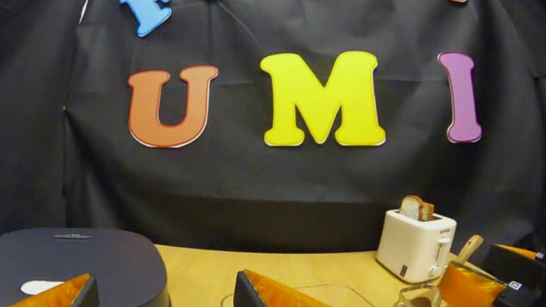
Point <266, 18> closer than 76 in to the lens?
yes
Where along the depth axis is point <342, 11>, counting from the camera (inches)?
roughly 30 in
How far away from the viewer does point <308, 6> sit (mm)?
roughly 771 mm
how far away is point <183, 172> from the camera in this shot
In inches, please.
roughly 32 in
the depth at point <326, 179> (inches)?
roughly 30 in
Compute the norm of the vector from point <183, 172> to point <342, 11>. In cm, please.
roughly 75 cm
